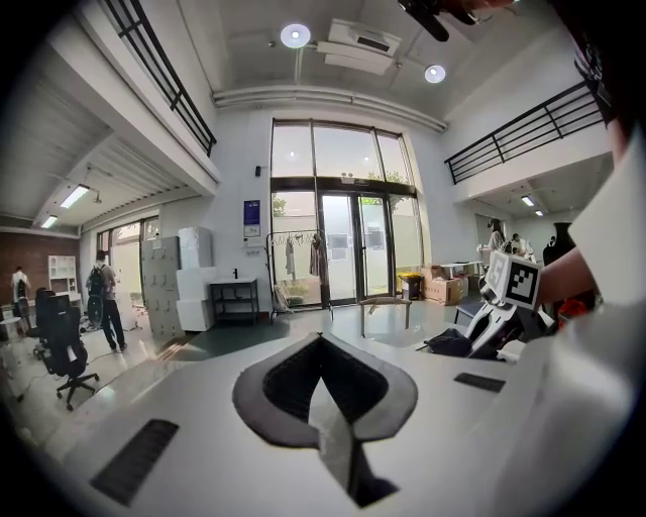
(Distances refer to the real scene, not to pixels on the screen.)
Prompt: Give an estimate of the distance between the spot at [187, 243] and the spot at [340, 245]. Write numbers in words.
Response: nine feet

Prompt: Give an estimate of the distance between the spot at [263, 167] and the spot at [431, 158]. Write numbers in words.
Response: fourteen feet

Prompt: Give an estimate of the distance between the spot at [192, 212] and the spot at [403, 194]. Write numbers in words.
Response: fifteen feet

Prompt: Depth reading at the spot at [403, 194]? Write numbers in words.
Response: eleven feet

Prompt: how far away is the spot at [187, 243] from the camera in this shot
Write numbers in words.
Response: seven feet

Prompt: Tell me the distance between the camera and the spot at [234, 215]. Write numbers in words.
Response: eight feet

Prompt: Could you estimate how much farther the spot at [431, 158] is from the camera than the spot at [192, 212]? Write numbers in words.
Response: three feet

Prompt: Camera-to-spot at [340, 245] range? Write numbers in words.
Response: ten feet

